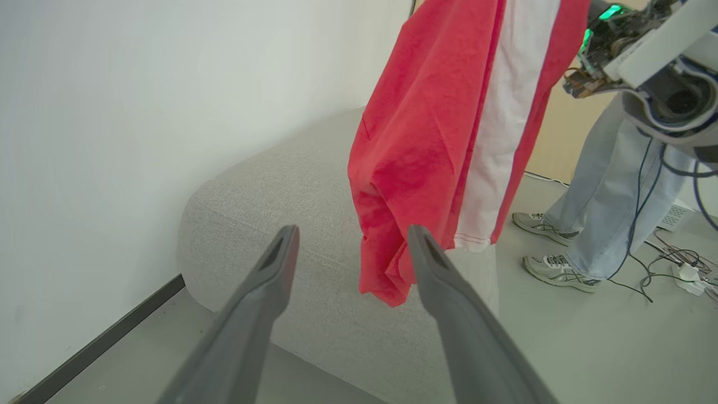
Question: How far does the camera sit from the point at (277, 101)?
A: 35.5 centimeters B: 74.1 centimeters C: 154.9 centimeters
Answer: B: 74.1 centimeters

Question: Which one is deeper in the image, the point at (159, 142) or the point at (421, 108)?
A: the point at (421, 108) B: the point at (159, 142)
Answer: B: the point at (159, 142)

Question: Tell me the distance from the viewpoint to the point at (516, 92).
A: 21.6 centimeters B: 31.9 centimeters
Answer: A: 21.6 centimeters

